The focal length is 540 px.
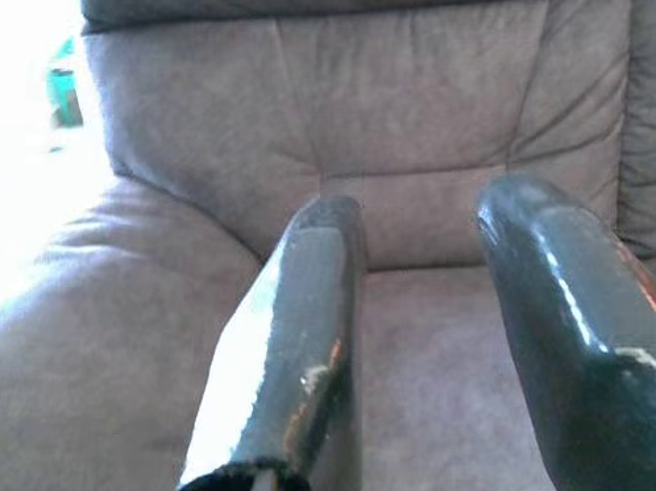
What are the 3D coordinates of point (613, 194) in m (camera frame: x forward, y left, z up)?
(0.628, -0.351, 0.063)

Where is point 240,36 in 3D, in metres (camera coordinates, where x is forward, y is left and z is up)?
(0.617, 0.102, 0.246)

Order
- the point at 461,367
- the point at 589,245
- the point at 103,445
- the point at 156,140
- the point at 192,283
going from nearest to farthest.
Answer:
the point at 589,245, the point at 103,445, the point at 461,367, the point at 192,283, the point at 156,140

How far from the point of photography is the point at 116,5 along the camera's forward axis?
0.632 meters

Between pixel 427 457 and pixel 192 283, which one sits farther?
pixel 192 283

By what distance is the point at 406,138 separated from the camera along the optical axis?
61.0 centimetres

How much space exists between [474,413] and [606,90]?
0.409 metres

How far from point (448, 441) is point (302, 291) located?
1.347 feet

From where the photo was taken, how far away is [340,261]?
6.7 centimetres

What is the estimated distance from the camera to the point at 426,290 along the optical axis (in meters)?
0.607

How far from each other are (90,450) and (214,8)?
0.476 meters

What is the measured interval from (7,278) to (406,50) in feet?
1.564

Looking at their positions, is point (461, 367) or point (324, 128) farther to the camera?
point (324, 128)

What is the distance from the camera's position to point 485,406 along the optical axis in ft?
1.480

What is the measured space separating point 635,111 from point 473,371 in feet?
1.239

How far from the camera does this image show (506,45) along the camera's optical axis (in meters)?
0.589

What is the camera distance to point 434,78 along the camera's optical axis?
59.7cm

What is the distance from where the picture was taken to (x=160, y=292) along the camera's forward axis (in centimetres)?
54.3

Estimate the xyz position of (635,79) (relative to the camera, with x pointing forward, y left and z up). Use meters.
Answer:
(0.592, -0.362, 0.195)

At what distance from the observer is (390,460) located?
427 millimetres

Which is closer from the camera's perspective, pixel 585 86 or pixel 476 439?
pixel 476 439

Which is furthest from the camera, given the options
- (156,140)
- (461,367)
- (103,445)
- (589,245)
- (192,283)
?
(156,140)

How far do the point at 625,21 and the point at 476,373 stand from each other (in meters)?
0.440
